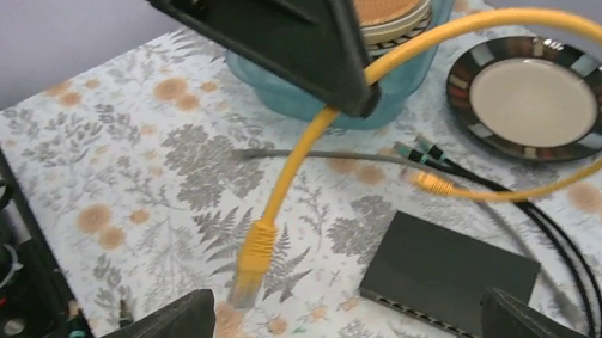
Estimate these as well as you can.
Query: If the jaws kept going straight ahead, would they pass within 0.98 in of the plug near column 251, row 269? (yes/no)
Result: No
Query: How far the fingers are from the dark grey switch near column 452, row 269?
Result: Around 34.2 cm
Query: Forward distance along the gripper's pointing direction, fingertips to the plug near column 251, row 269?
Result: Around 4.1 cm
